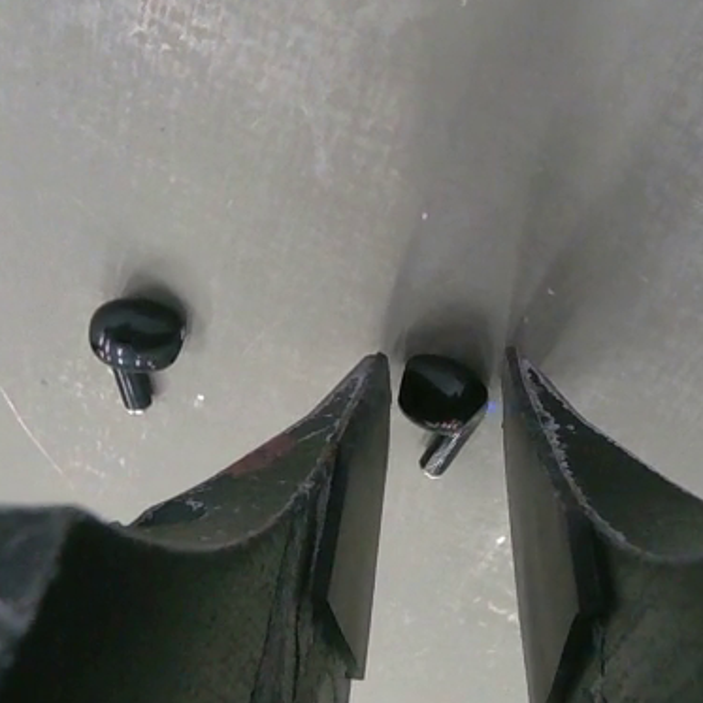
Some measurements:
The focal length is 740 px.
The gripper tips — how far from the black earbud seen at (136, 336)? 6.3 centimeters
